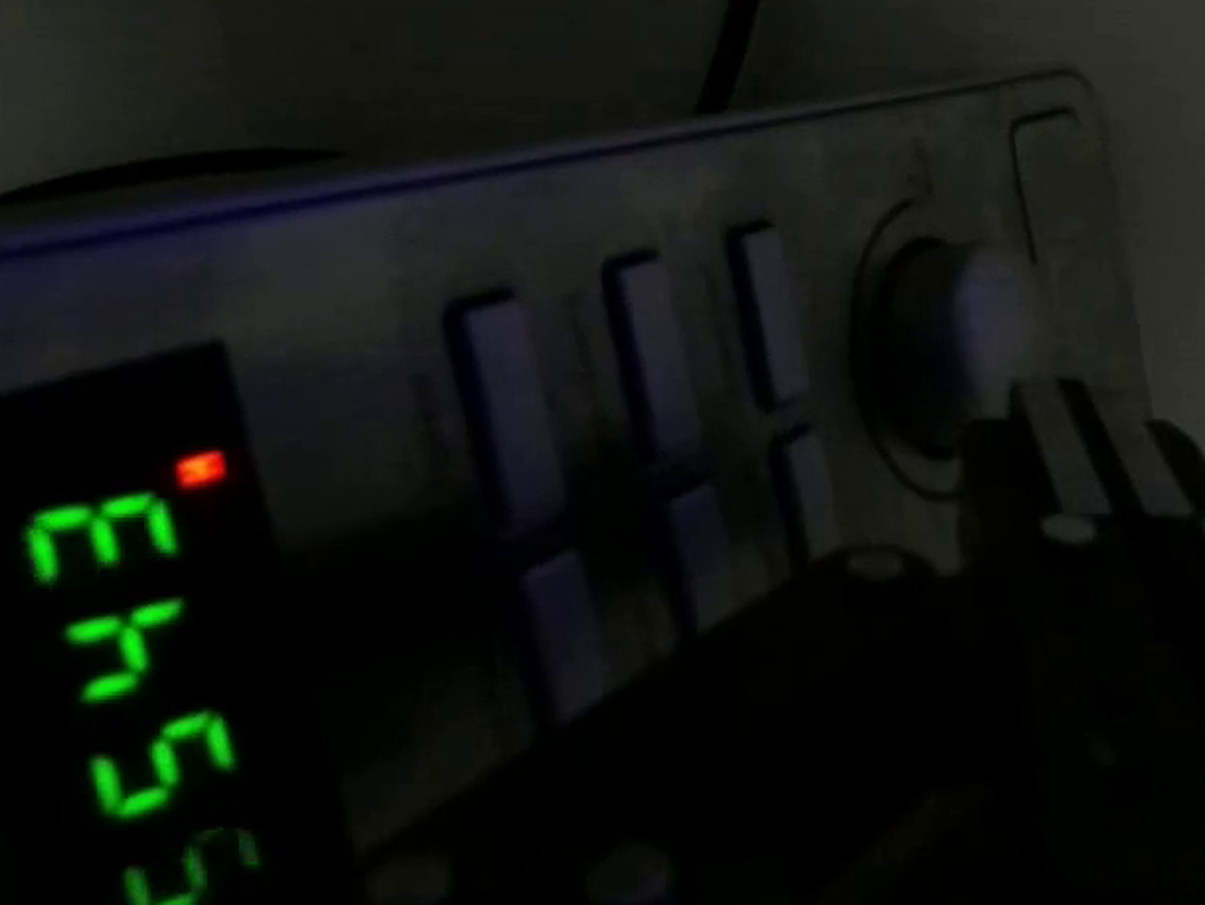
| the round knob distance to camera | 196 millimeters |
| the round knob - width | 25 millimeters |
